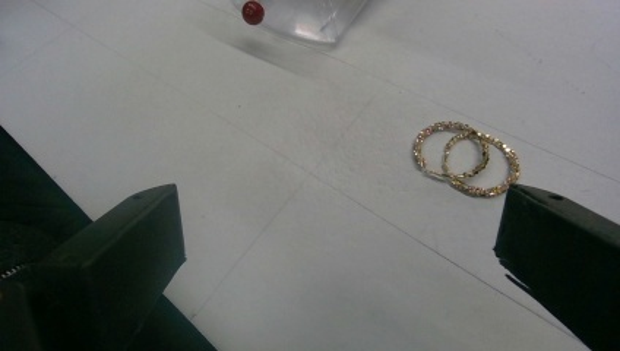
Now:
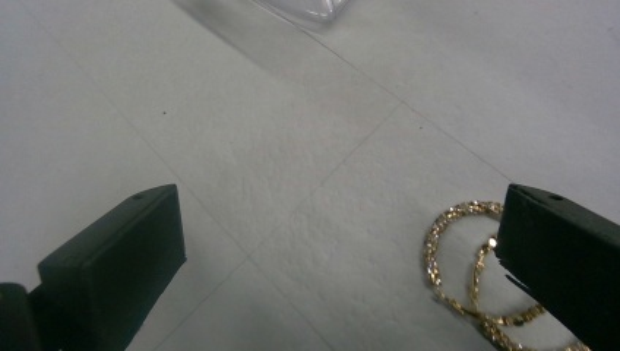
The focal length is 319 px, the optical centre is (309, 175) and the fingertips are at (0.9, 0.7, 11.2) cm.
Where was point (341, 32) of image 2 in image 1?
[342, 49]
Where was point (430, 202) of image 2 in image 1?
[412, 129]
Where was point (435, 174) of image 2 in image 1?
[413, 114]
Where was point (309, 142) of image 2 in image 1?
[335, 108]
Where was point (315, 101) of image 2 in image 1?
[334, 87]
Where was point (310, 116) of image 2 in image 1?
[333, 95]
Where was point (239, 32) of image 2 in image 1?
[278, 58]
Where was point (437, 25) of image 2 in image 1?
[400, 39]
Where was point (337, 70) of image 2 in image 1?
[344, 70]
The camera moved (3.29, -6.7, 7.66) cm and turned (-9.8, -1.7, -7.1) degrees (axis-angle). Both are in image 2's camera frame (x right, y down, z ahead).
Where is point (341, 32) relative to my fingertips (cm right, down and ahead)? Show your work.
Match in image 1: (342, 49)
Lens distortion: small
Corrected for the turn = (342, 49) rotated by (9.8, 1.7, 7.1) degrees = (375, -14)
Shift in y = -14 - 32 = -46 px
Pixels from centre = -14 - 175 = -189 px
Depth = (focal length · move down - pixels from centre · move ahead) / shift = (319 · (-6.7) - (-189) · 7.66) / (-46) = (-2137.3 - (-1447.74)) / (-46) = -689.56 / (-46) = 15.0 cm
Right of the camera = (x - centre x) · depth / focal length = (341 - 309) · 15.0 / 319 = 1.5 cm
Down from the camera = (y - centre y) · depth / focal length = (32 - 175) · 15.0 / 319 = -6.7 cm
From the fingertips = (right, down, depth) - fingertips = (1.5, -6.7, 15.0) - (0.9, 0.7, 11.2) = (0.6, -7.4, 3.8) cm
Is that point where the fingertips would close? no
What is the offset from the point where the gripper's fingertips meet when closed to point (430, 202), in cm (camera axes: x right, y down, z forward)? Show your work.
Match in image 1: (412, 129)
Lens distortion: small
Corrected for the turn = (412, 129) rotated by (9.8, 1.7, 7.1) degrees = (435, 85)
Shift in y = 85 - 202 = -117 px
Pixels from centre = 85 - 175 = -90 px
Depth = (focal length · move down - pixels from centre · move ahead) / shift = (319 · (-6.7) - (-90) · 7.66) / (-117) = (-2137.3 - (-689.4)) / (-117) = -1447.9 / (-117) = 12.4 cm
Right of the camera = (x - centre x) · depth / focal length = (430 - 309) · 12.4 / 319 = 4.7 cm
Down from the camera = (y - centre y) · depth / focal length = (202 - 175) · 12.4 / 319 = 1.0 cm
From the fingertips = (right, down, depth) - fingertips = (4.7, 1.0, 12.4) - (0.9, 0.7, 11.2) = (3.8, 0.3, 1.2) cm
Is that point where the fingertips would close? maybe
